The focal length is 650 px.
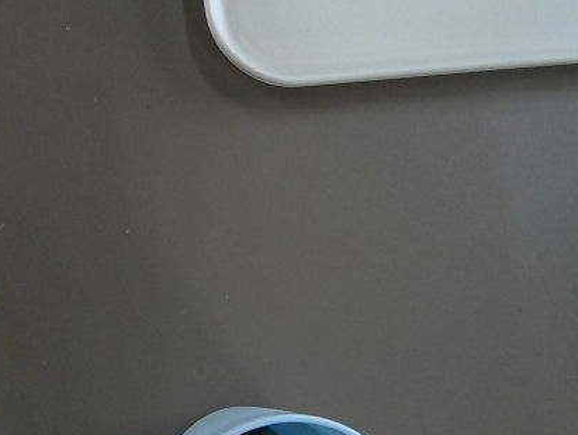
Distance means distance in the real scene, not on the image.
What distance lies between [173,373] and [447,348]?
0.11 metres

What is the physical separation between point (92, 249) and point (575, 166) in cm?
21.5

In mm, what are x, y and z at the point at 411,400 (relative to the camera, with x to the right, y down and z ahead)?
(49, 73, 268)

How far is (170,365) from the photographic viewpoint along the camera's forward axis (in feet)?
0.81

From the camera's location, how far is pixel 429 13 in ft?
0.96

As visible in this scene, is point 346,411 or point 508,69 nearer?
point 346,411

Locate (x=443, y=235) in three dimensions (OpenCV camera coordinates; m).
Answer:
(0.066, 0.008, 0.281)

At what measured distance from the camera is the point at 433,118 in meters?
0.29

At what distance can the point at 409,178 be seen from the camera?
280mm

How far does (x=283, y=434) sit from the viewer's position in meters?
0.23

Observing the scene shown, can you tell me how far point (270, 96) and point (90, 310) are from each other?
0.363 feet

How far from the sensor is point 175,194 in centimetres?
25.6

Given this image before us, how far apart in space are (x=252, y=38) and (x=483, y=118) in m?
0.11

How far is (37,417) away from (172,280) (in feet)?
0.22

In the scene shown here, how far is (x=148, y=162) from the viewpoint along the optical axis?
0.837 ft

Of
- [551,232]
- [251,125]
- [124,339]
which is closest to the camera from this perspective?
[124,339]

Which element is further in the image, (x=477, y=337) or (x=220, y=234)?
(x=477, y=337)

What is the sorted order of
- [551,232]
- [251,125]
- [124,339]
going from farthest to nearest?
[551,232]
[251,125]
[124,339]

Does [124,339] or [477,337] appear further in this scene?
[477,337]

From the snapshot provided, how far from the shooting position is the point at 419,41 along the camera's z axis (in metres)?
0.29

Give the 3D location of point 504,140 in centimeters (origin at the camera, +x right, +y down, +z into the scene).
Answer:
(9.6, -3.5, 29.3)

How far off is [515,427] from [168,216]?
0.548 feet

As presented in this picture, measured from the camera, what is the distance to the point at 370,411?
264mm
